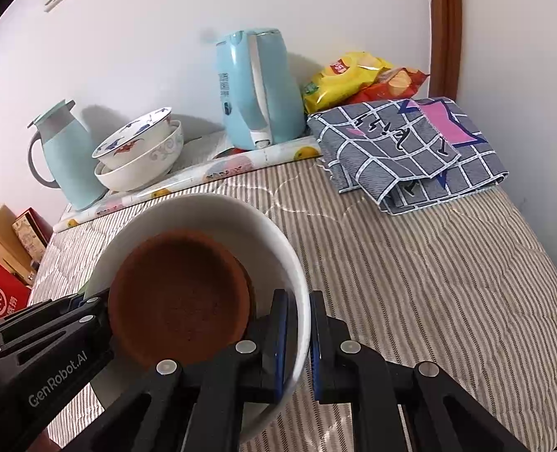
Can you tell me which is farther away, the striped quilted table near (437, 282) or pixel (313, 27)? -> Pixel (313, 27)
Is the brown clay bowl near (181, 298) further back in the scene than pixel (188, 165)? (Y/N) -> N
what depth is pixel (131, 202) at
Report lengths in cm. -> 40.3 cm
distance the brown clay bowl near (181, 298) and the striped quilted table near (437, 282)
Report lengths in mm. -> 240 mm
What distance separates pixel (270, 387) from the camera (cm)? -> 6.4 cm
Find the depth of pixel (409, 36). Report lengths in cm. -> 40.1 cm
